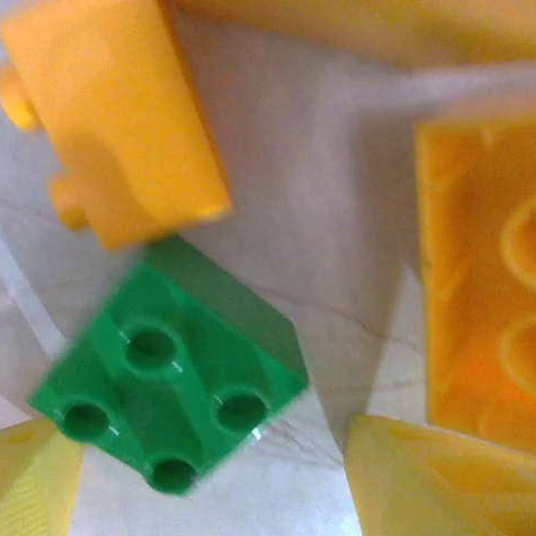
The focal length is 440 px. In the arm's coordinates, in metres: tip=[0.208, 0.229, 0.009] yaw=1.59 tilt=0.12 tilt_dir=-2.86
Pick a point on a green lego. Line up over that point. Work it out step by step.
Green lego: at (171, 400)
Spot straight below the gripper: (210, 434)
Gap right in the image: about -0.006 m
Gap up in the image: about 0.023 m
Image right, in the arm's axes = (cos(yaw), sin(yaw)) = (cos(1.59), sin(1.59)) = (-0.019, 1.000)
Image up, in the arm's axes = (-sin(yaw), cos(yaw)) = (-1.000, -0.019)
Move = gap right * image right + gap up * image up = -0.006 * (-0.019, 1.000) + 0.023 * (-1.000, -0.019) = (-0.023, -0.006) m
New position = tip + move = (0.208, 0.229) + (-0.023, -0.006) = (0.185, 0.223) m
Distance to move = sqrt((-0.023)^2 + (-0.006)^2) = 0.024 m
Lined up before the move (within 0.02 m)? 0.024 >= 0.02, so no
